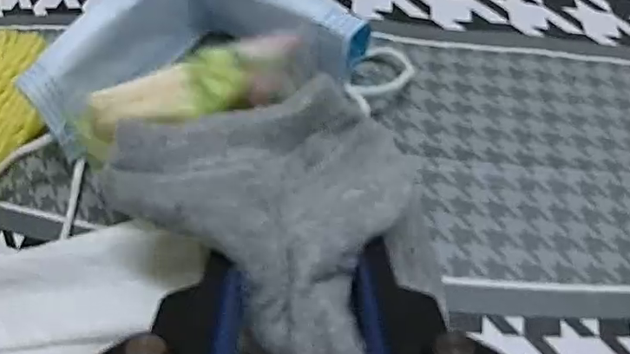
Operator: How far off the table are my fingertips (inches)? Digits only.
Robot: 1.1
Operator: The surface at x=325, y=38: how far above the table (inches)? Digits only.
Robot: 1.3
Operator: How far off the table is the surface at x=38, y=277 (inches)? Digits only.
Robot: 0.9
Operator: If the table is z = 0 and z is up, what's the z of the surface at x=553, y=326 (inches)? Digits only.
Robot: 0.0
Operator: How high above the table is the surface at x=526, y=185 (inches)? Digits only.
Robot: 0.0
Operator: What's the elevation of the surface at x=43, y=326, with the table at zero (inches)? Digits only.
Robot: 0.7
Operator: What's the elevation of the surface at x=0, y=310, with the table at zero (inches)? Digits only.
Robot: 0.8
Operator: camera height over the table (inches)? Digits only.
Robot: 5.9
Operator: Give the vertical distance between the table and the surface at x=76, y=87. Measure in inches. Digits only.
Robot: 1.0
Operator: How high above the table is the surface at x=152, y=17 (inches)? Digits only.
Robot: 1.0
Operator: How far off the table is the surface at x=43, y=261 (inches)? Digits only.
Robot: 0.9
